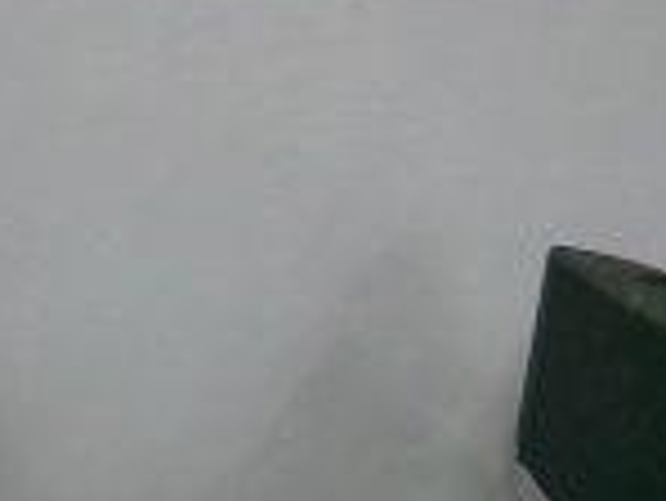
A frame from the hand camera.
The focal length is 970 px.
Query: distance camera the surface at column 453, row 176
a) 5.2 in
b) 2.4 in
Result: a
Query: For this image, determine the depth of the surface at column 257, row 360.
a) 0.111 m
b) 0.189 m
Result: a
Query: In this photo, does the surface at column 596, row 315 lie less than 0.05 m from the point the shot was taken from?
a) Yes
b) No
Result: b
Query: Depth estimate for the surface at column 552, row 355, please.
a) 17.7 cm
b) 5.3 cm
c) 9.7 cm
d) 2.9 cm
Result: c
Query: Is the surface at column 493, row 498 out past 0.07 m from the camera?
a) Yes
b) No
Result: a
